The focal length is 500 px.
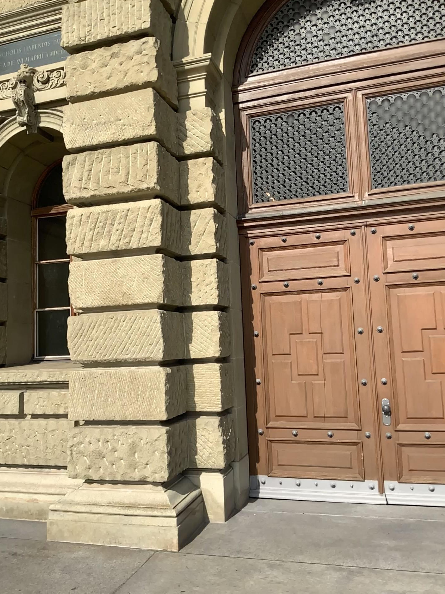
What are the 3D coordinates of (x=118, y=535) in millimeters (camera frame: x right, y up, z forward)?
(-859, -1974, 4168)

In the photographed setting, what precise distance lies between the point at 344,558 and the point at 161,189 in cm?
348

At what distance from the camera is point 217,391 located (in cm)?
486

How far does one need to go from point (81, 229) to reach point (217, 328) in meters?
1.57

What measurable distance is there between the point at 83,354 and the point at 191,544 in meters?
1.88

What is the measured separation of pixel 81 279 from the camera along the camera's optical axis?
4.56 meters

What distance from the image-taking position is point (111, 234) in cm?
455

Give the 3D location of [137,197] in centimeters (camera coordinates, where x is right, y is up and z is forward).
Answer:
(-78, 92, 458)

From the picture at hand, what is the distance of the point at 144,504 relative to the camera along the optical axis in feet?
13.6

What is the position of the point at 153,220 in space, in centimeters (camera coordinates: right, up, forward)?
(-63, 71, 463)

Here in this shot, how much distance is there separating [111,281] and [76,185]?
95cm

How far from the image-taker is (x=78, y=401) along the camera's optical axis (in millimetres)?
4511

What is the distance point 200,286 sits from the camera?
479cm

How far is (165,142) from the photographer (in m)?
4.78

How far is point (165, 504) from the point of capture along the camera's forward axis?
4.13 metres

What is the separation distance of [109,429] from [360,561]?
229cm

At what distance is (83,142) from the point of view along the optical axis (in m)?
4.64

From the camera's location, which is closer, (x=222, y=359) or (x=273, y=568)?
(x=273, y=568)

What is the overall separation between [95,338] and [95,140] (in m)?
1.83
